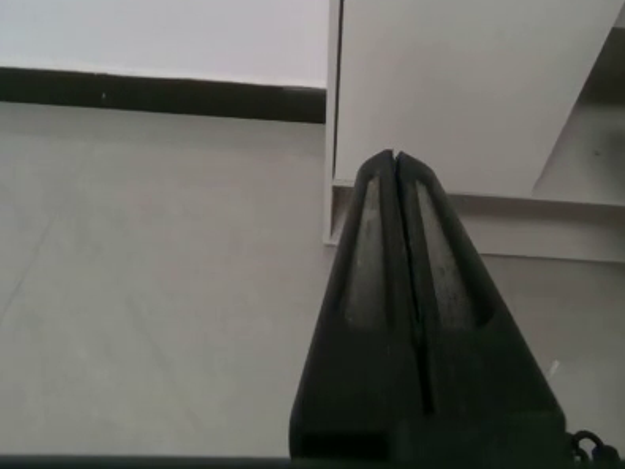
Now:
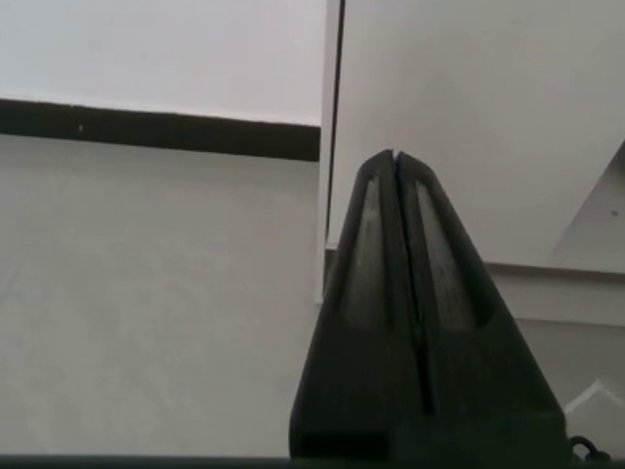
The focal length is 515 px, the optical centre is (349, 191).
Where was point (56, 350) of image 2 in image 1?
[92, 287]
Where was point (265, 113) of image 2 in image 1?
[274, 77]
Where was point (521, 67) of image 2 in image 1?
[501, 1]
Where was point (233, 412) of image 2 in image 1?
[255, 336]
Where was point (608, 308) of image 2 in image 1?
[593, 245]
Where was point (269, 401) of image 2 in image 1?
[287, 327]
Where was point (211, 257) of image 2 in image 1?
[229, 206]
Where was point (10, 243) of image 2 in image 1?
[45, 197]
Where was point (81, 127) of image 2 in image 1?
[105, 94]
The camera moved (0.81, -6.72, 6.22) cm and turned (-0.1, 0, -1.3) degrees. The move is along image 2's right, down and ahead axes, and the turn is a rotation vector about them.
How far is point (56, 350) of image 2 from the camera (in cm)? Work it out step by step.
Same point in image 1: (92, 287)
Lens distortion: small
With the camera's turn undone = (92, 287) rotated by (0.1, 0, 1.3) degrees = (90, 280)
Parallax in y = 280 - 350 = -70 px
Pixels from centre = 280 - 191 = 89 px
Depth = (focal length * move down - pixels from centre * move ahead) / parallax = (515 * (-6.72) - 89 * 6.22) / (-70) = (-3460.8 - 553.58) / (-70) = -4014.38 / (-70) = 57.3 cm
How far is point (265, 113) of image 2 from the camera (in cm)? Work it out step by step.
Same point in image 1: (274, 77)
Lens distortion: small
With the camera's turn undone = (274, 77) rotated by (0.1, 0, 1.3) degrees = (277, 74)
Parallax in y = 74 - 113 = -39 px
Pixels from centre = 74 - 191 = -117 px
Depth = (focal length * move down - pixels from centre * move ahead) / parallax = (515 * (-6.72) - (-117) * 6.22) / (-39) = (-3460.8 - (-727.74)) / (-39) = -2733.06 / (-39) = 70.1 cm
